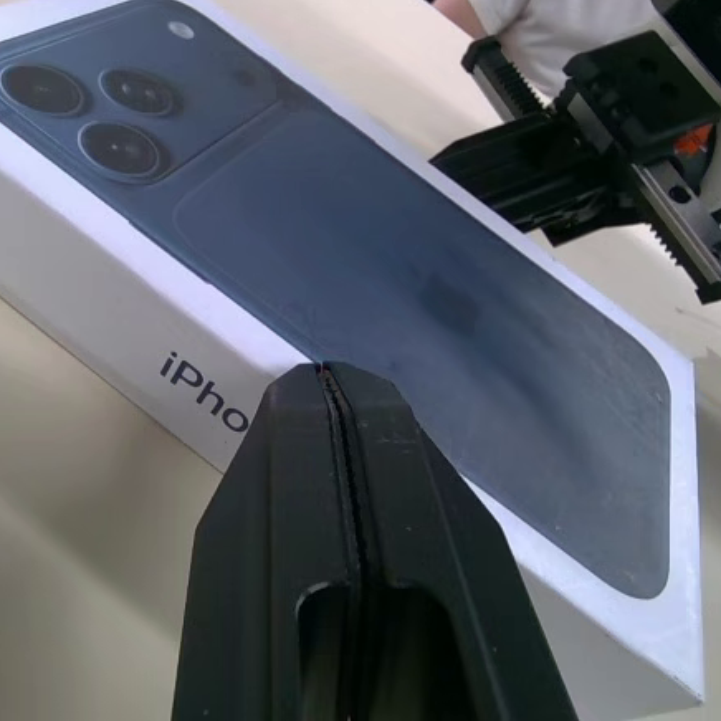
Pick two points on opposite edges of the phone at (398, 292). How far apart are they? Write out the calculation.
Physical span: about 15.8 cm
Edges: (45, 28), (668, 495)
Apparent span = sqrt((668 - 45)^2 + (495 - 28)^2) = 779 px
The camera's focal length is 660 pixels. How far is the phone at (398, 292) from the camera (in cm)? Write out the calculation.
Depth = focal length * physical span / apparent span = 660 * 15.8 / 779 = 13.4 cm
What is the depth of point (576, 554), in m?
0.11
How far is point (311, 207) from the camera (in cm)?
13.7
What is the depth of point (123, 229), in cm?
10.7
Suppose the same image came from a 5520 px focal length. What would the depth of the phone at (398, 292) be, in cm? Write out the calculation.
Depth = focal length * physical span / apparent span = 5520 * 15.8 / 779 = 112.0 cm
